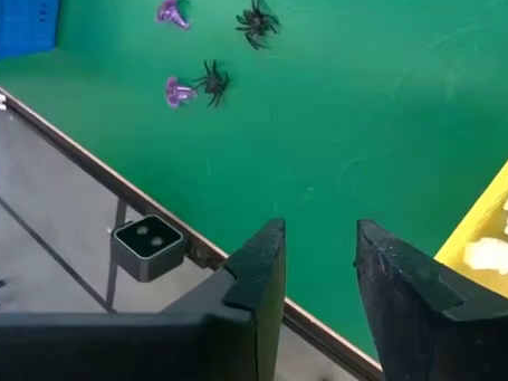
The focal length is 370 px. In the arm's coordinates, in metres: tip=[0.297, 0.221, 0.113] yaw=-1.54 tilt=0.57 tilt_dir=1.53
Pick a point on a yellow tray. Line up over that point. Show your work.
Yellow tray: pixel (497, 219)
Going straight down, the gripper lands at: (425, 156)
Gap right in the picture ≈ 0.040 m
Gap up in the picture ≈ -0.025 m
Picture right, in the arm's axes = (cos(yaw), sin(yaw)) = (cos(-1.54), sin(-1.54)) = (0.031, -1.000)
Picture up, in the arm's axes = (-sin(yaw), cos(yaw)) = (1.000, 0.031)
Move = gap right · picture right + gap up · picture up = 0.040 · (0.031, -1.000) + (-0.025) · (1.000, 0.031) = (-0.024, -0.041) m
Goal = tip + move = (0.297, 0.221) + (-0.024, -0.041) = (0.273, 0.180) m
Distance to move = √((-0.024)² + (-0.041)²) = 0.048 m
Lined up before moving (within 0.02 m)? 0.048 ≥ 0.02, so no
